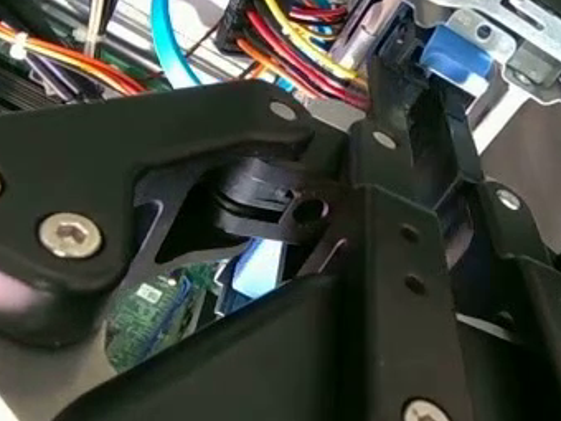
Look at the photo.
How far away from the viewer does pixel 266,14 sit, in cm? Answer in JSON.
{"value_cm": 16.0}
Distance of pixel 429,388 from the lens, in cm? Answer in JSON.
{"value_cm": 7.0}
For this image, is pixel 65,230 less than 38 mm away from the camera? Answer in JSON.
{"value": false}
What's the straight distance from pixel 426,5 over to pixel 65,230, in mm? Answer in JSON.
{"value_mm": 104}
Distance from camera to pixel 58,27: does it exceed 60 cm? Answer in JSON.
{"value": false}
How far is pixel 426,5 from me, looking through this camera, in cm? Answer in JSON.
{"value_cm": 14.6}
